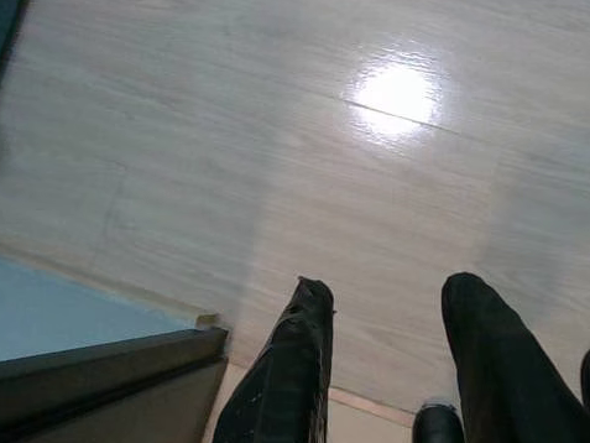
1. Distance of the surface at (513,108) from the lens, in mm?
635 mm
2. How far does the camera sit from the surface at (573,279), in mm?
601 mm
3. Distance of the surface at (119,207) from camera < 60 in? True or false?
true
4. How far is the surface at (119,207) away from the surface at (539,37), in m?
0.605 m
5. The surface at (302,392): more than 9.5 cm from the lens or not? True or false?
false
